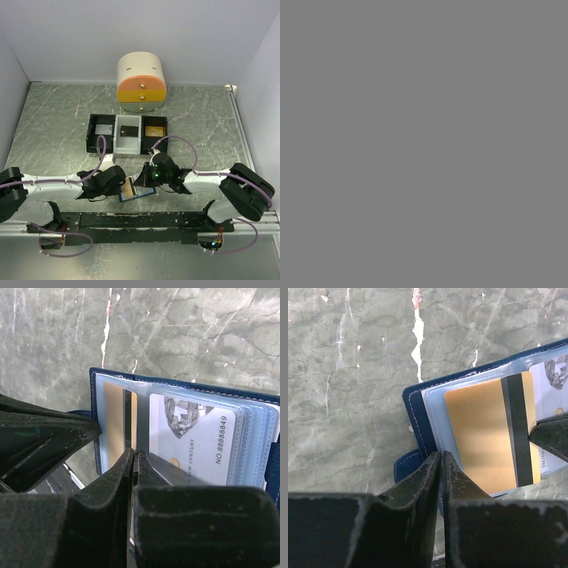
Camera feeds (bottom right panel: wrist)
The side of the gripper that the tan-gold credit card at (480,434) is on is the right.
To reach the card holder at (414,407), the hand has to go left.
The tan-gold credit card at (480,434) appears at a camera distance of 14.8 cm.
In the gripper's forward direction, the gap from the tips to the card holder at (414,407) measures 1.6 cm.
